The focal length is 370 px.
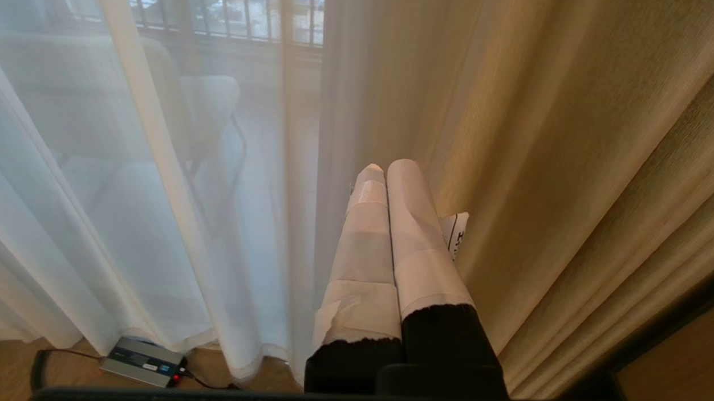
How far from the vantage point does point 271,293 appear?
85.8cm

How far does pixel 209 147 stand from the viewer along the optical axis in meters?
0.59

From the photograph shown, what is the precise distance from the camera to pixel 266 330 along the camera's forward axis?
0.96m

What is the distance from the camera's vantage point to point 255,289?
858mm

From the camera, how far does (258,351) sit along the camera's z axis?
100.9cm

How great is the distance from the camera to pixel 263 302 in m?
0.89

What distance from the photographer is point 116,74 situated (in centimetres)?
53.4

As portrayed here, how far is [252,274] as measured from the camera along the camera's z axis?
0.82 metres
